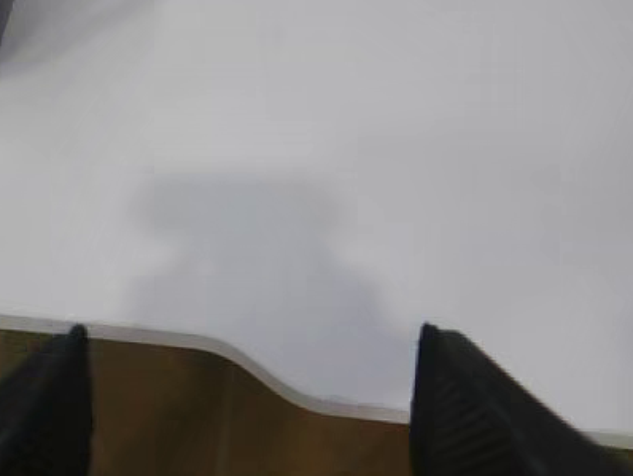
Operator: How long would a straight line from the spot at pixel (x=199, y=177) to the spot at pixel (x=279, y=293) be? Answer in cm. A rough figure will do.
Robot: roughly 8 cm
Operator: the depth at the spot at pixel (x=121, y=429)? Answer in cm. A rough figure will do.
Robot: roughly 112 cm
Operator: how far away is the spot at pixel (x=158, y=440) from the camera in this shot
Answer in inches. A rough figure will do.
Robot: roughly 44 in
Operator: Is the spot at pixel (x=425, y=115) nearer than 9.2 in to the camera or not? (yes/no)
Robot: no
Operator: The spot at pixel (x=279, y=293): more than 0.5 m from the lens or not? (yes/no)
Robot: no
